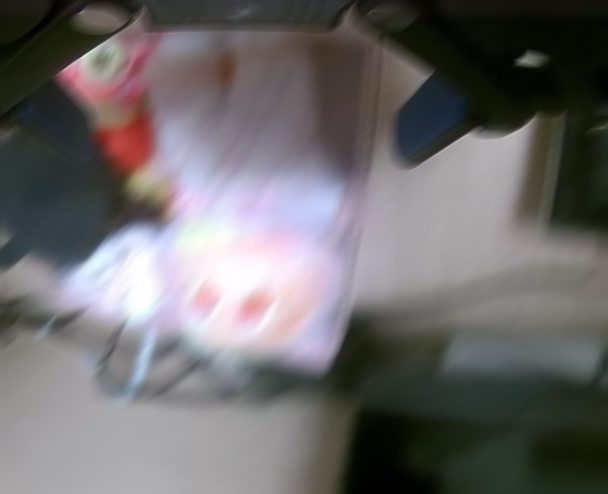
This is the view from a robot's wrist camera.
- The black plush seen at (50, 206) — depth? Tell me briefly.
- Somewhere near 226mm.
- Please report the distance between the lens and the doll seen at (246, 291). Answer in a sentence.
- The depth is 228mm.
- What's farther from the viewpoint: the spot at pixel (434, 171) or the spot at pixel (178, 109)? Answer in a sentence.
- That would be the spot at pixel (434, 171).
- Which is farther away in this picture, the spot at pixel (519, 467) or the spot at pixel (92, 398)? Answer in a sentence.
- The spot at pixel (92, 398) is further.
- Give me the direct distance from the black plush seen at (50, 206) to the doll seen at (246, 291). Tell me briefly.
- About 111mm.
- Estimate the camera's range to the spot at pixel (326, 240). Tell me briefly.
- About 225mm.
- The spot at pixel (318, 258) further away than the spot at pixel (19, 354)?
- no
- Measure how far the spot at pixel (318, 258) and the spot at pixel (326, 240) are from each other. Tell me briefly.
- Around 9mm.
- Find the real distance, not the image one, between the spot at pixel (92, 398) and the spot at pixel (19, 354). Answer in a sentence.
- That's roughly 111mm.
